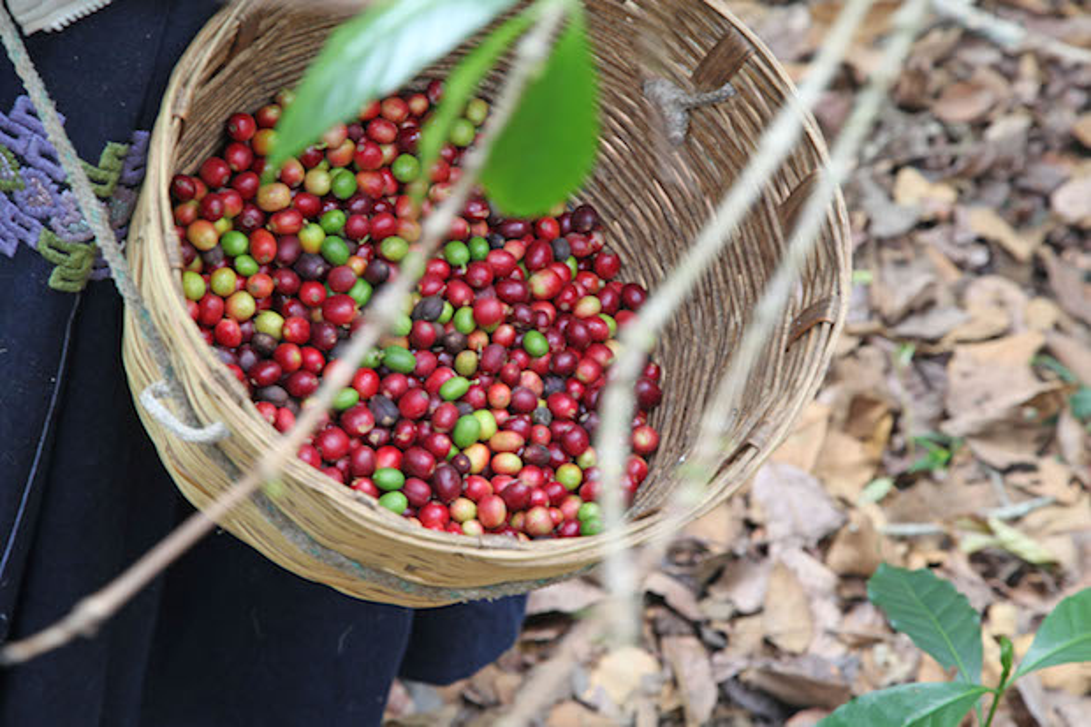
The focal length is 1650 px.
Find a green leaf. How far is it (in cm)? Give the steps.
Pixel: (931, 616)
Edges: (878, 569), (981, 662)
Size in the image = sqrt((981 - 878)**2 + (662 - 569)**2) = 139 px
Real size ~ 8.3 cm
Depth = focal length * real size / size in the image = 1650 * 8.3 / 139 = 98.5 cm
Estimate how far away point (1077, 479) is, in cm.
144.5
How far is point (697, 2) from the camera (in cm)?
95.4
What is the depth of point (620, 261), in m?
1.127
